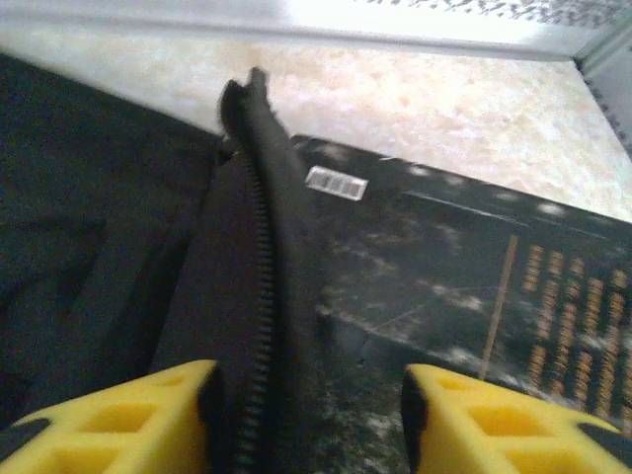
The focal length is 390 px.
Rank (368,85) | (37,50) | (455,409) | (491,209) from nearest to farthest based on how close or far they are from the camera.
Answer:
1. (455,409)
2. (491,209)
3. (37,50)
4. (368,85)

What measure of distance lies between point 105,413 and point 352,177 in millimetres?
129

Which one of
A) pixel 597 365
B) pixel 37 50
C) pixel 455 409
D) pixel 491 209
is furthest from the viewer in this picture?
pixel 37 50

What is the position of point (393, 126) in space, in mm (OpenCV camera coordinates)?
(99, -133, 456)

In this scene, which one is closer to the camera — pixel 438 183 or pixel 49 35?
pixel 438 183

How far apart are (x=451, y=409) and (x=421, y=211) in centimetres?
10.2

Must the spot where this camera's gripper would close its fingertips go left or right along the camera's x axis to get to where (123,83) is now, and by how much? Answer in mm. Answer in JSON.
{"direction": "left", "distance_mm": 180}

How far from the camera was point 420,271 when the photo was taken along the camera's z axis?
0.493 ft

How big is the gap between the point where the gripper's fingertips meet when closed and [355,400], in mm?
50

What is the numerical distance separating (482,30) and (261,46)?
34.4 cm

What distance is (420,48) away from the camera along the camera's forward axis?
53.4 centimetres

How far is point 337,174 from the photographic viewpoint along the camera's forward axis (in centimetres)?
17.2

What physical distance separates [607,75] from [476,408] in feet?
2.75

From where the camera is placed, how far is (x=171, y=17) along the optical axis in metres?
0.42

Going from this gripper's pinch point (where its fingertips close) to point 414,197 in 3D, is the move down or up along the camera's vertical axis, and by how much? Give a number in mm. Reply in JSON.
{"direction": "up", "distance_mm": 52}

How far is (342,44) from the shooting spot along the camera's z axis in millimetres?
490

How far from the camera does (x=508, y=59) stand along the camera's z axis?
1.921 ft

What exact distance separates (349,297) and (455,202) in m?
0.06

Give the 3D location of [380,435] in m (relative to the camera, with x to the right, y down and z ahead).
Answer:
(0.024, 0.066, 0.131)

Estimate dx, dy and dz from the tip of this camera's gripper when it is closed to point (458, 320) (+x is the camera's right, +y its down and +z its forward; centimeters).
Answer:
(5.4, -0.5, 4.8)

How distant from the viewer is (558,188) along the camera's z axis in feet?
1.66

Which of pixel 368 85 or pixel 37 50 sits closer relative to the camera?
pixel 37 50

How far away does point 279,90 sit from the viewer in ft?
1.40

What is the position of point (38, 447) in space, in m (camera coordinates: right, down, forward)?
(-0.040, 0.031, 0.057)

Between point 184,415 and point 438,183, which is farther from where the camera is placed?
point 438,183

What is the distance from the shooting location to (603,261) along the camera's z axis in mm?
144

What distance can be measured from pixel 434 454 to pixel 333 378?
69 millimetres
